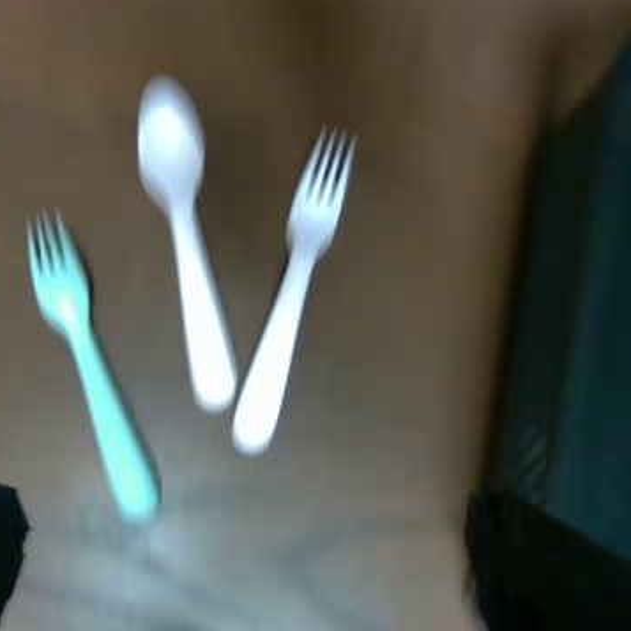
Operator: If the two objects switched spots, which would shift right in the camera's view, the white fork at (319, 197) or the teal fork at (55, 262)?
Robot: The teal fork
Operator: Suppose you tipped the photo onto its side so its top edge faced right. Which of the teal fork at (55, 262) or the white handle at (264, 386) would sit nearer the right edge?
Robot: The teal fork
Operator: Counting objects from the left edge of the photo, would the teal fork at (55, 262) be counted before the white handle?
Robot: Yes
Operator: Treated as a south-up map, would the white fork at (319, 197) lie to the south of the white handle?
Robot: Yes
